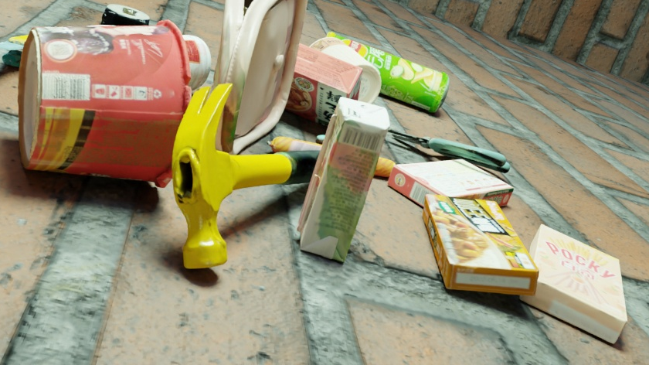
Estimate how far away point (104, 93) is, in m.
0.51
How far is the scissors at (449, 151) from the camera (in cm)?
93.7
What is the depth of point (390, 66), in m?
1.15
